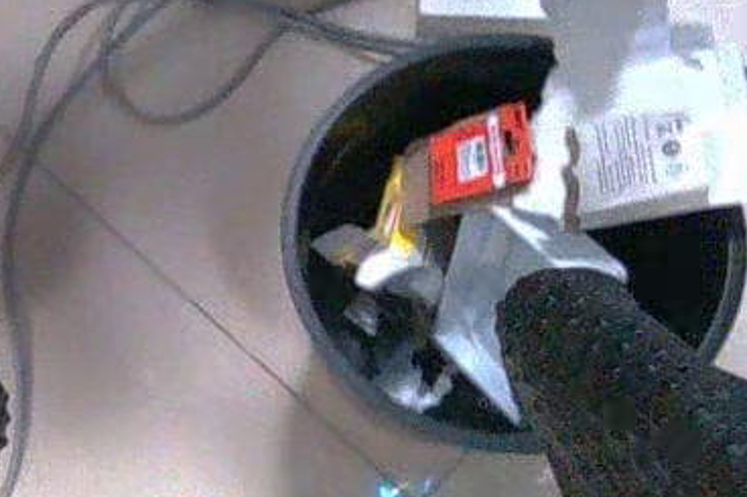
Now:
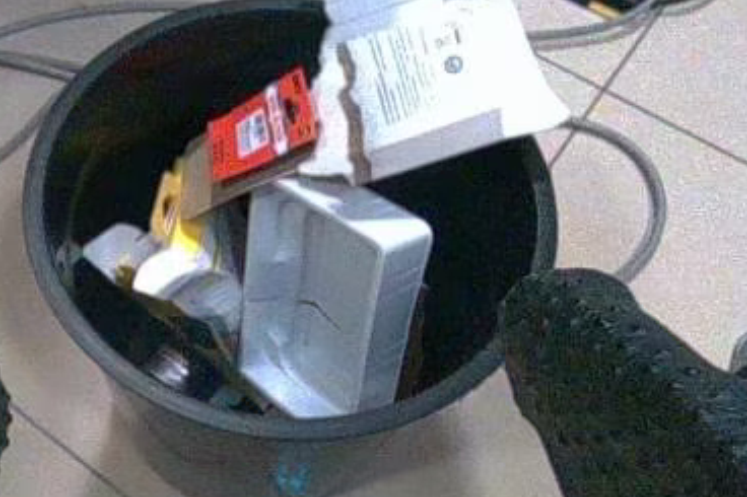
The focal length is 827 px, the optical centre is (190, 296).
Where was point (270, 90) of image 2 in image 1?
[493, 118]
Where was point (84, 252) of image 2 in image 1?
[313, 244]
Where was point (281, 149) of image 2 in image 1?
[498, 182]
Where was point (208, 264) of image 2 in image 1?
[418, 260]
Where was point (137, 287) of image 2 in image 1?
[356, 279]
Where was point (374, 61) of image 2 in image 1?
[598, 144]
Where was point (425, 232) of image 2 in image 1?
[619, 270]
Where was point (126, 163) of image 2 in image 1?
[353, 168]
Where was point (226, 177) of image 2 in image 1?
[445, 199]
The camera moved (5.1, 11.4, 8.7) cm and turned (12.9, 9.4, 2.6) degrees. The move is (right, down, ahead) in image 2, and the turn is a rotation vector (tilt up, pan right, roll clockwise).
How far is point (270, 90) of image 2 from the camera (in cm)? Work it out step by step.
Same point in image 1: (493, 118)
Lens distortion: small
With the camera's turn undone = (493, 118) rotated by (-12.9, -9.4, -2.6) degrees = (337, 301)
Disparity in y = 301 - 90 = 211 px
Pixels from centre = 301 - 296 = 5 px
Depth = (focal length * move down - pixels from centre * move ahead) / disparity = (827 * 11.4 - 5 * 8.7) / 211 = (9427.8 - 43.5) / 211 = 9384.3 / 211 = 44.5 cm
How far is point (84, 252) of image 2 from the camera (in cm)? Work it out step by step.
Same point in image 1: (313, 244)
Lens distortion: small
With the camera's turn undone = (313, 244) rotated by (-12.9, -9.4, -2.6) degrees = (178, 429)
Disparity in y = 429 - 252 = 177 px
Pixels from centre = 429 - 296 = 133 px
Depth = (focal length * move down - pixels from centre * move ahead) / disparity = (827 * 11.4 - 133 * 8.7) / 177 = (9427.8 - 1157.1) / 177 = 8270.7 / 177 = 46.7 cm
